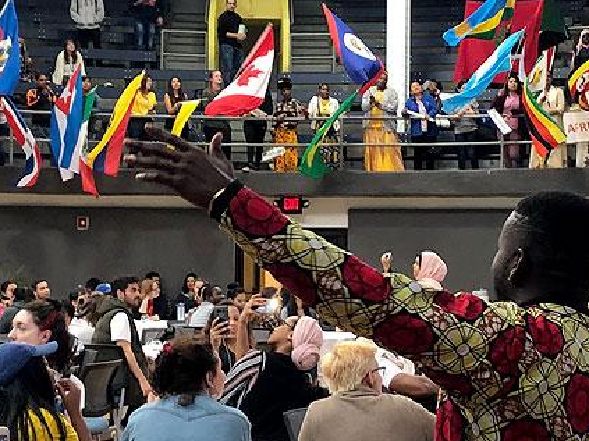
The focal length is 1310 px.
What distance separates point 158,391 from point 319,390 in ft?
6.94

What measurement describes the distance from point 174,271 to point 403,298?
63.7 feet

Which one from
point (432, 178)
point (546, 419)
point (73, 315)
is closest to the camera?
point (546, 419)

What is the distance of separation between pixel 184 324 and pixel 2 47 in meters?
3.99

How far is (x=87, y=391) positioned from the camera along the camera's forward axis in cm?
886

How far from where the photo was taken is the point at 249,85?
13.7 m

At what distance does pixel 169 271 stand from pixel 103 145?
5.06 m

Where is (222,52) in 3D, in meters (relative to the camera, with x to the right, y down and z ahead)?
(-1.14, -2.68, 21.17)

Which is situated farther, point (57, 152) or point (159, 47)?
point (159, 47)

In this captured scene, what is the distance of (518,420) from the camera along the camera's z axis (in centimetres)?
186

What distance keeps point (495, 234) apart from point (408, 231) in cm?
129

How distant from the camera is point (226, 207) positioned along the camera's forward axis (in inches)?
70.2

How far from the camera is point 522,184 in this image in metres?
16.6

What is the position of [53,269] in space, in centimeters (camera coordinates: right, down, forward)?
(-377, 77, 2099)

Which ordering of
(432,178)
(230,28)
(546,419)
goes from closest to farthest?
1. (546,419)
2. (432,178)
3. (230,28)

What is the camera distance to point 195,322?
42.3 feet

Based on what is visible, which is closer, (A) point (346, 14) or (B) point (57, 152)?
(B) point (57, 152)

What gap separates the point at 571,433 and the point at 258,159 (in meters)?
17.1

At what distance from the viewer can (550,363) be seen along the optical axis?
1.87 m

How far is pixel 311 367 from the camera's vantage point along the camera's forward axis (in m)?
7.11

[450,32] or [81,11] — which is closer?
[450,32]

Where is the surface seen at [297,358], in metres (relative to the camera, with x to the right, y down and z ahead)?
(0.02, 0.72, 6.88)

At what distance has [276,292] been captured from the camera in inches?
530
